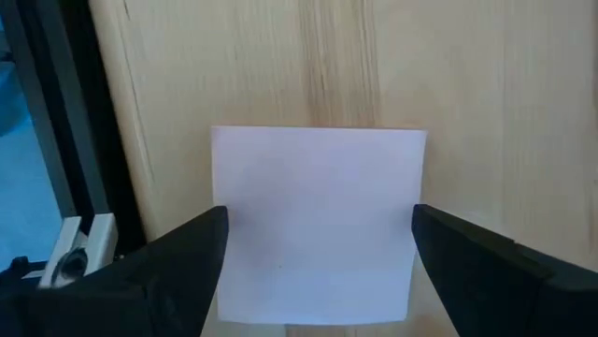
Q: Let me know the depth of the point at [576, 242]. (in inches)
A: 4.5 inches
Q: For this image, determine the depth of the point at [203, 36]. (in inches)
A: 4.0 inches
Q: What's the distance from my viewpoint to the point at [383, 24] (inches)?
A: 3.9 inches
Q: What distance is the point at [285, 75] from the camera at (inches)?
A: 4.1 inches
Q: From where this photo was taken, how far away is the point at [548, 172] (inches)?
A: 4.3 inches
